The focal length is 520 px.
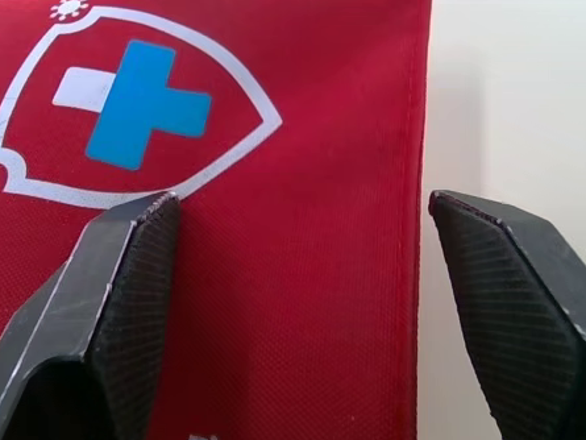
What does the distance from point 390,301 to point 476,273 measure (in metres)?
0.01

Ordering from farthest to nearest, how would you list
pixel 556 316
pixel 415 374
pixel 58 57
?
1. pixel 58 57
2. pixel 415 374
3. pixel 556 316

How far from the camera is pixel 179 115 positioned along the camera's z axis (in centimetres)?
11.1

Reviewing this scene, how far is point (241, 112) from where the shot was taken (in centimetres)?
11.1

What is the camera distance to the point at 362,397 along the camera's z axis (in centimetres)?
8.6

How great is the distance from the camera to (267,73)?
0.374 feet

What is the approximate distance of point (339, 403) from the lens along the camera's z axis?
0.09 meters

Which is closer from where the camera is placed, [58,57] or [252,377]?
[252,377]

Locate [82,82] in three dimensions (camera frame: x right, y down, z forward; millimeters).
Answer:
(-49, -32, 114)

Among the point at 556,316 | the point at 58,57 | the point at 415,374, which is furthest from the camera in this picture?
the point at 58,57

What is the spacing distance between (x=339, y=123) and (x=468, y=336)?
48 millimetres

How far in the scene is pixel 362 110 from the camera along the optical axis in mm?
109

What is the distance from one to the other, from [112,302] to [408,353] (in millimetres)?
50

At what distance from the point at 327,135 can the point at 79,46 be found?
6.5 cm

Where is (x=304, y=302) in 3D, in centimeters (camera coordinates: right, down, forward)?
(0.2, 1.4, 9.3)

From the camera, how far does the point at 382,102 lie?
0.11 metres

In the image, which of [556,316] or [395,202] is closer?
[556,316]

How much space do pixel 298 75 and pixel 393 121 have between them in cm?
2.4

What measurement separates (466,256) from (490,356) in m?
0.02

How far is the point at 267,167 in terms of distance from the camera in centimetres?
10.5

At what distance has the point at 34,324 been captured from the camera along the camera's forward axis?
0.06 meters

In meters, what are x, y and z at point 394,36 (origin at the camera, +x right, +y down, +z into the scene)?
(0.023, -0.043, 0.118)

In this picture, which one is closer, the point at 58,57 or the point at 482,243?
the point at 482,243
